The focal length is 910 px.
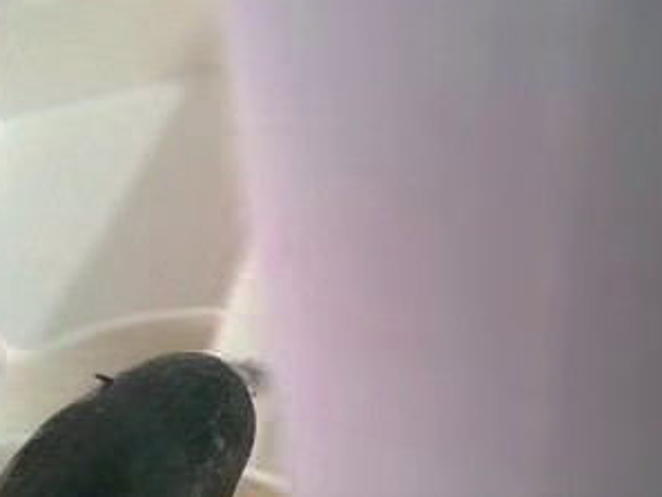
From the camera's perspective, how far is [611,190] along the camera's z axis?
37 millimetres

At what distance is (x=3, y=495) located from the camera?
73 mm

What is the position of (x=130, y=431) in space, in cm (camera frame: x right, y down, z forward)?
(-1.5, 1.4, 6.9)

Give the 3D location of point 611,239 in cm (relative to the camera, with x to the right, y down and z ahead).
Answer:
(1.2, 0.0, 3.8)

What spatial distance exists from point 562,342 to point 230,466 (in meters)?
0.048

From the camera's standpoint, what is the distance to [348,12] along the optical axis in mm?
53

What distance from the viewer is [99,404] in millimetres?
75

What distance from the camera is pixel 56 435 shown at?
7.4 centimetres

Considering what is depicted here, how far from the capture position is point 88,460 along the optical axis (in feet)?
0.226

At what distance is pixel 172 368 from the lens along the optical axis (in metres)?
0.077

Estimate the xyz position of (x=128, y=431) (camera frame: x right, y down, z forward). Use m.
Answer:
(-0.015, 0.014, 0.069)

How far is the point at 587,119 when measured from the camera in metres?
0.037

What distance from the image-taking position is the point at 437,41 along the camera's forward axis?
4.4 cm
